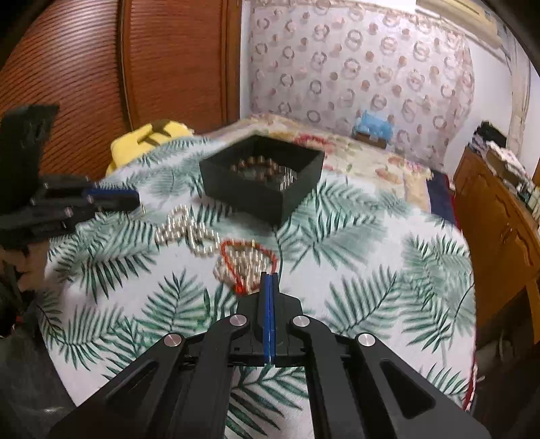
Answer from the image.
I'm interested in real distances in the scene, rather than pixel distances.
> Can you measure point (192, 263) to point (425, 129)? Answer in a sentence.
In the real scene, point (192, 263) and point (425, 129) are separated by 84.8 inches, point to point.
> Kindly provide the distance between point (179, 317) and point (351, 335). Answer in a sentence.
The straight-line distance between point (179, 317) and point (351, 335) is 6.1 inches.
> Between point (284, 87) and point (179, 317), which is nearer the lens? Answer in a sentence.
In the comparison between point (179, 317) and point (284, 87), the closer to the camera is point (179, 317).
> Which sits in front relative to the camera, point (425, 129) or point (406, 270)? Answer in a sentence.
Between point (425, 129) and point (406, 270), the lens is nearest to point (406, 270).
